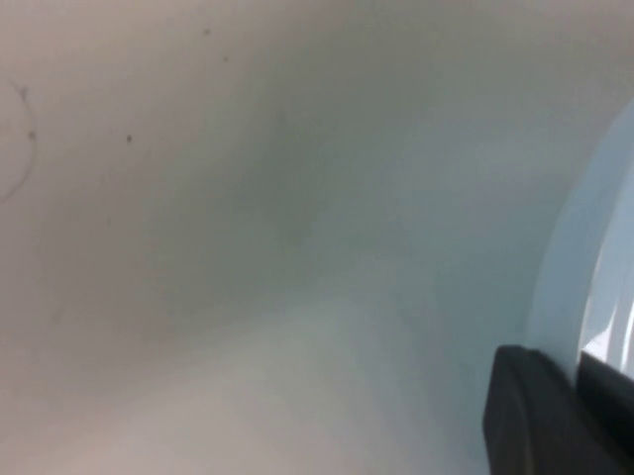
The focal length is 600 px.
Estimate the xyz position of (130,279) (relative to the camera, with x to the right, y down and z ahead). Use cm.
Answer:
(-3.9, 0.8, 12.6)

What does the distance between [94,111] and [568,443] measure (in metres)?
0.107

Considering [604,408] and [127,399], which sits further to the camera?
[127,399]

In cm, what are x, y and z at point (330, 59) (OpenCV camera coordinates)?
(0.3, -4.7, 15.4)

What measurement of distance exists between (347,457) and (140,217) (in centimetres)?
7.3

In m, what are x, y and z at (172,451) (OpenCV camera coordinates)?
(-0.030, 0.043, 0.125)

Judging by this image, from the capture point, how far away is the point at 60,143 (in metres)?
0.124

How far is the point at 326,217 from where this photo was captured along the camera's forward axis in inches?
5.82

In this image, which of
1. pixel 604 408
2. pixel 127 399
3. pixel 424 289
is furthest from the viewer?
pixel 424 289

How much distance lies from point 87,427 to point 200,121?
0.069m

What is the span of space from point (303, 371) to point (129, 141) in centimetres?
6.5

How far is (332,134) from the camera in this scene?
15.2 centimetres

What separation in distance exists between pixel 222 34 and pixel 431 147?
6.2 cm

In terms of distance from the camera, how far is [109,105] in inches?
5.07

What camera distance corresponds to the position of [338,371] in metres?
0.144

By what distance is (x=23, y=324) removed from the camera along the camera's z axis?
116mm

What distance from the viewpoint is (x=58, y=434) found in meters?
0.116

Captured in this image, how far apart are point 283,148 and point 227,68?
0.074ft

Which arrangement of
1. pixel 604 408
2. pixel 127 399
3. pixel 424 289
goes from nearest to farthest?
pixel 604 408 < pixel 127 399 < pixel 424 289

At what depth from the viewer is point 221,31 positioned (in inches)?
5.60

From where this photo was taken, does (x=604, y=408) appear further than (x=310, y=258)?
No

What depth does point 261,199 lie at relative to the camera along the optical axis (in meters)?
0.141
